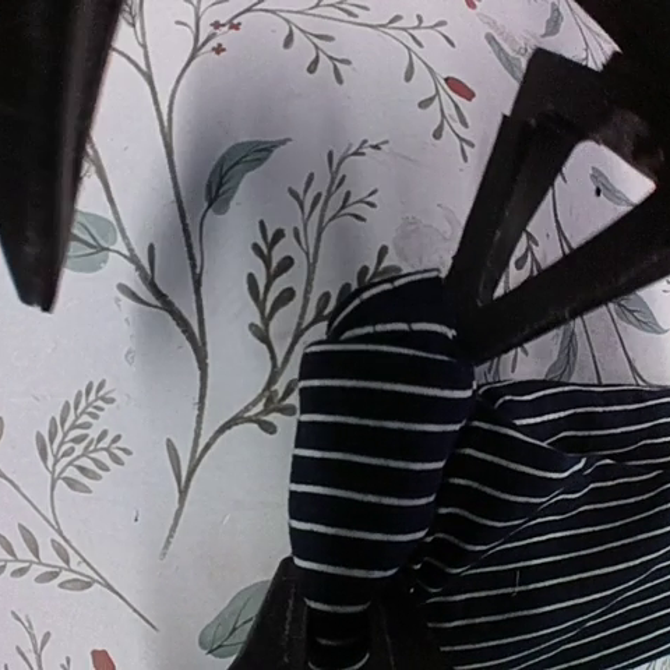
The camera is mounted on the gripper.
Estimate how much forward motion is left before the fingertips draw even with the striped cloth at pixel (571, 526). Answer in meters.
0.015 m in the pointing direction.

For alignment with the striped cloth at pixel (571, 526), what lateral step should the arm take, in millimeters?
63 mm right or so.

